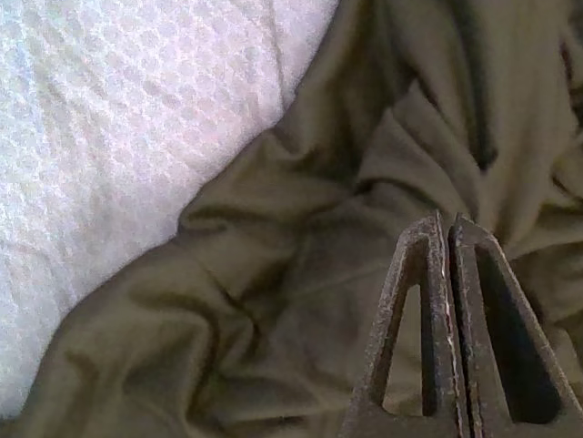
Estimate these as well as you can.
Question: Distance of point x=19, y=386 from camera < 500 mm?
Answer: Yep

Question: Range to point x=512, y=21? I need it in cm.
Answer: I'd estimate 20.6 cm.

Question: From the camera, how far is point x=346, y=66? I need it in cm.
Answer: The depth is 24.7 cm.

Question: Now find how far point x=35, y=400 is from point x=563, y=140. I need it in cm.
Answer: About 21.4 cm, straight-line.

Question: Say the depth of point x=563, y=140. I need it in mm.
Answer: Estimated at 223 mm.

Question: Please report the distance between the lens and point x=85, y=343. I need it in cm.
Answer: Its depth is about 21.7 cm.

